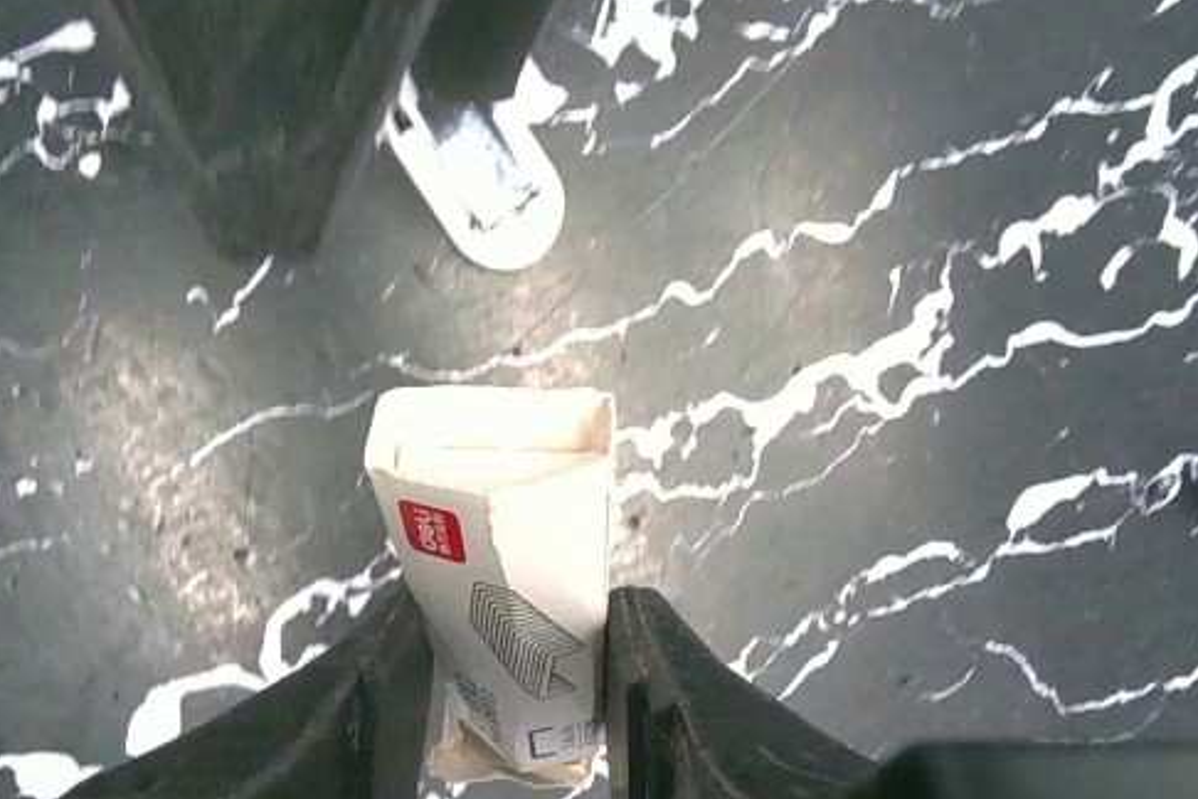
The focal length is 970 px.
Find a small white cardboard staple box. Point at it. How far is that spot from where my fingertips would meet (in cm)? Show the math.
Where the fingertips would meet: at (520, 604), depth ≈ 14.9 cm
Small white cardboard staple box: at (486, 474), depth ≈ 12.1 cm
Forward = object depth - fingertip depth = 12.1 - 14.9 = -2.8 cm
Right of the fingertips ≈ -0.3 cm
Down from the fingertips ≈ -1.9 cm
Total distance = √(forward² + right² + down²) = √((-2.8)² + (-0.3)² + (-1.9)²) = 3.4 cm
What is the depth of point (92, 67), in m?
0.209
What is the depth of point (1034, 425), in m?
0.257
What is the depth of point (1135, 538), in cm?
26.6
